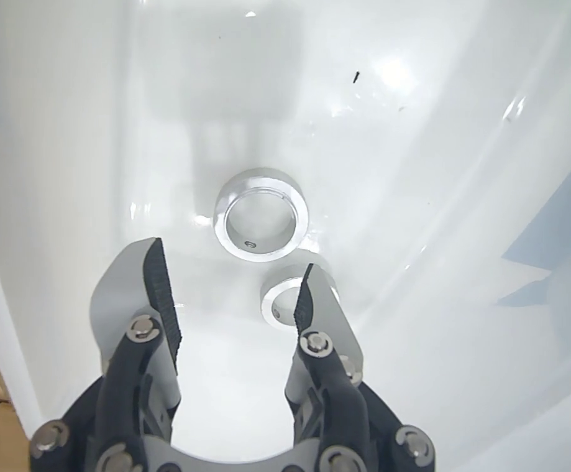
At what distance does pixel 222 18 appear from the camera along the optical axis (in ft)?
0.406

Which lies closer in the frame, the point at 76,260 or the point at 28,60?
the point at 28,60

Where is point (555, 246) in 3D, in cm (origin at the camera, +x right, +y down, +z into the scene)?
(17.0, 0.7, 20.8)

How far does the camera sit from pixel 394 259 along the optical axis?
198mm

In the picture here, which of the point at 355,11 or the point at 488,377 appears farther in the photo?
the point at 488,377

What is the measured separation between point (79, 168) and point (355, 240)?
0.525ft

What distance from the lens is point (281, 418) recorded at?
29.8 centimetres

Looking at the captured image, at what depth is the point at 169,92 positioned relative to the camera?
133mm

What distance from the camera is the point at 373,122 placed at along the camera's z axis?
15.4 centimetres

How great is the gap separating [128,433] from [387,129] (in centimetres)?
16.0

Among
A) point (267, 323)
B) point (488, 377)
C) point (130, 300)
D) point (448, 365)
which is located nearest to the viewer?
point (130, 300)

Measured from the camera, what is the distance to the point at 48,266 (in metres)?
0.166

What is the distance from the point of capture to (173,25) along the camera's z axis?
0.122 metres

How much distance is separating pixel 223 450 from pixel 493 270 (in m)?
0.345

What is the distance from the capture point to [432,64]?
0.144m

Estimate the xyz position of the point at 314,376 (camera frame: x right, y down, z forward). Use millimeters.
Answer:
(8, 38, 79)

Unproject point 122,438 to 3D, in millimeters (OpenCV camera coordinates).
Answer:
(-34, 43, 53)

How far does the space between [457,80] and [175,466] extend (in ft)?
0.589

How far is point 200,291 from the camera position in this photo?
0.636 ft

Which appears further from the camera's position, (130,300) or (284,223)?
(284,223)

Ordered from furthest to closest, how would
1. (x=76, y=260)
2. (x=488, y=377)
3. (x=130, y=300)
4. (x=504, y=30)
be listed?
(x=488, y=377), (x=76, y=260), (x=504, y=30), (x=130, y=300)

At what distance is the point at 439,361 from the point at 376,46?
0.795 ft

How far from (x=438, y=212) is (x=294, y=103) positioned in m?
0.103
